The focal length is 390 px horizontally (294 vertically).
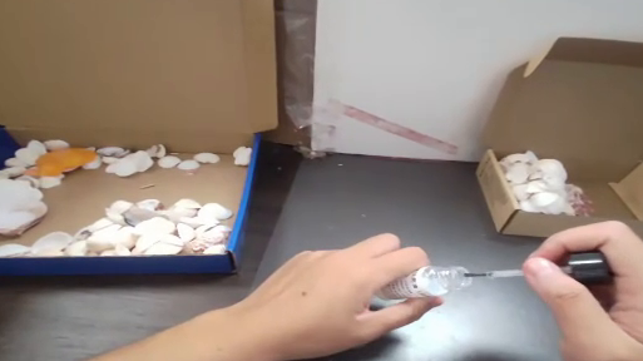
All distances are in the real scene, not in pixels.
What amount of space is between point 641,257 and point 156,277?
1.029 ft

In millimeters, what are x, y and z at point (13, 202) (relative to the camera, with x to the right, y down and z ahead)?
(-275, 27, 369)

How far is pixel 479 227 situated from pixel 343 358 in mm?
206

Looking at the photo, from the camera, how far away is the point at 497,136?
1.382 ft

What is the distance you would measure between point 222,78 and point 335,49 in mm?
118

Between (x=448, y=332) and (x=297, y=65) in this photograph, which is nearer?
(x=448, y=332)

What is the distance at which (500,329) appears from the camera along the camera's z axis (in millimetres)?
267

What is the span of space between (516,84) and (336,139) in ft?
0.63

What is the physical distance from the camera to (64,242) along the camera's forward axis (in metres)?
0.33

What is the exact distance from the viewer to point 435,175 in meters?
0.45

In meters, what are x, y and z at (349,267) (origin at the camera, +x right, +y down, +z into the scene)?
(0.017, 0.069, 0.230)

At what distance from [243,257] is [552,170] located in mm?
286

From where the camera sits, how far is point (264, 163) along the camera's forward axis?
1.495 feet

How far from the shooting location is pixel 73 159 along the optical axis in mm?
427

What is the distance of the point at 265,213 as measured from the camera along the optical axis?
378mm

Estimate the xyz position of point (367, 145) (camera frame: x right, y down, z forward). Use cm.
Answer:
(5.3, -5.2, 45.6)

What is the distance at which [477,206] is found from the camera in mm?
398

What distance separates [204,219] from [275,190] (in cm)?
8.7

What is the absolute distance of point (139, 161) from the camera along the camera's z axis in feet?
1.41
